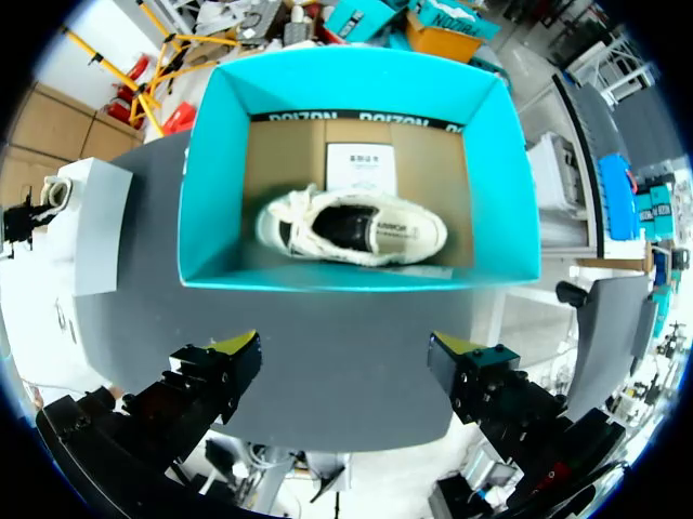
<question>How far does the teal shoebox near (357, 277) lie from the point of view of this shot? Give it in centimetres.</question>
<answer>22.6 cm from the camera.</answer>
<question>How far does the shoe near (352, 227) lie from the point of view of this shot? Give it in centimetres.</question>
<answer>26.8 cm from the camera.</answer>
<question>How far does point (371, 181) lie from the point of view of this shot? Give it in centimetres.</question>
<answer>34.5 cm from the camera.</answer>
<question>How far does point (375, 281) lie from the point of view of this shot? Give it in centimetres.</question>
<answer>21.0 cm from the camera.</answer>
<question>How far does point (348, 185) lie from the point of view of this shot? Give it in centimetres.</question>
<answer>34.5 cm from the camera.</answer>
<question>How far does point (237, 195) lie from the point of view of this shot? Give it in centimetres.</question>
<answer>32.1 cm from the camera.</answer>
